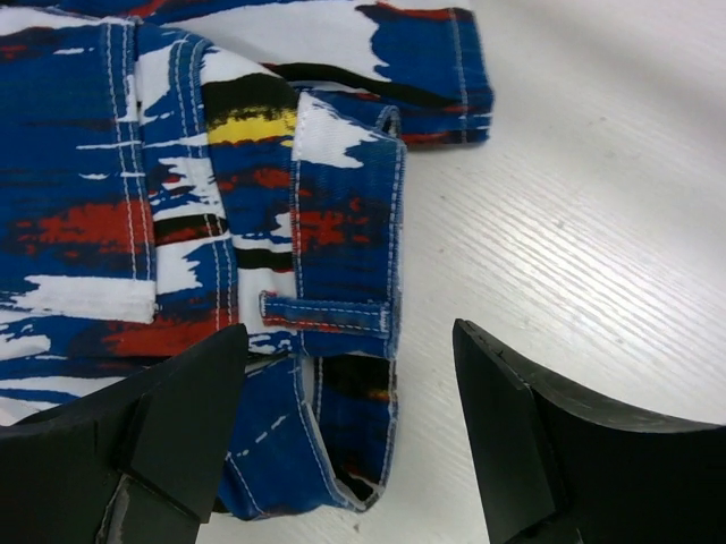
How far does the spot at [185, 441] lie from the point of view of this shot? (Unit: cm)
Maybe 9.9 centimetres.
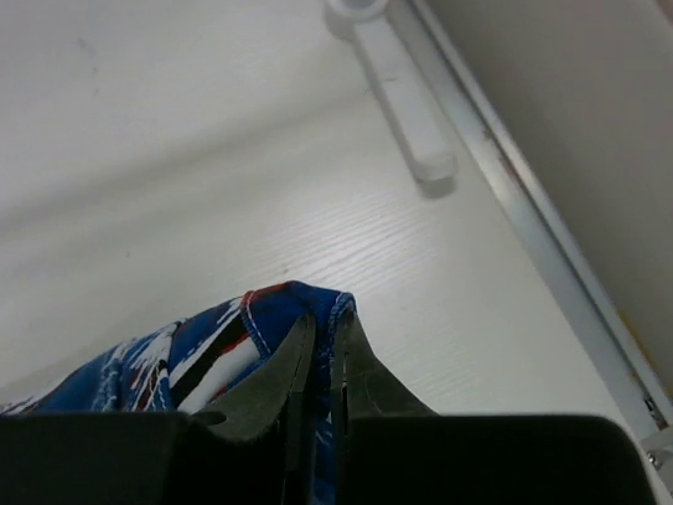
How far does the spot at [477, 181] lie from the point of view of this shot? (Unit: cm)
Maybe 39.9 centimetres.
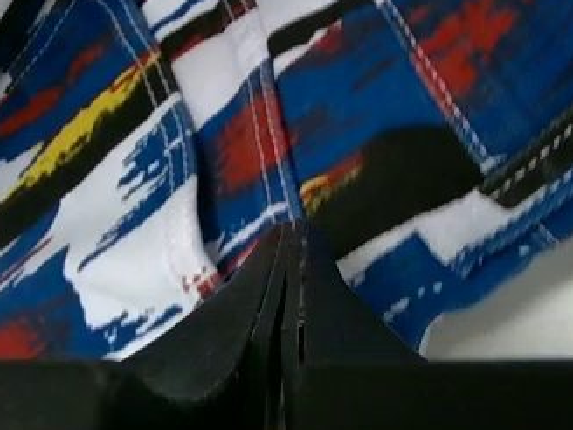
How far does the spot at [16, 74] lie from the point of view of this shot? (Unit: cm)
Maybe 25.6 centimetres.
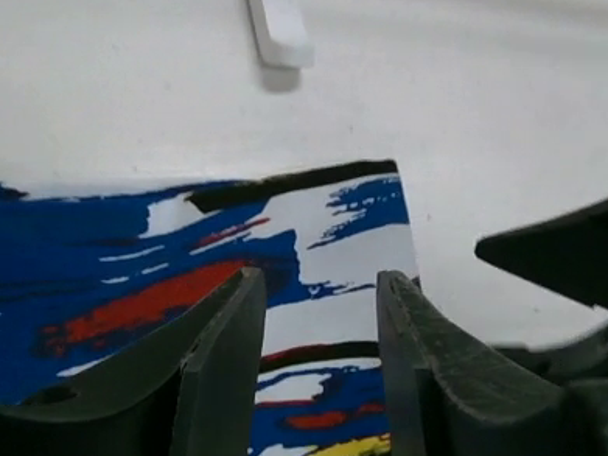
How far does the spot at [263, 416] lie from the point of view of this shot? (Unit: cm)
Maybe 29.7 centimetres.
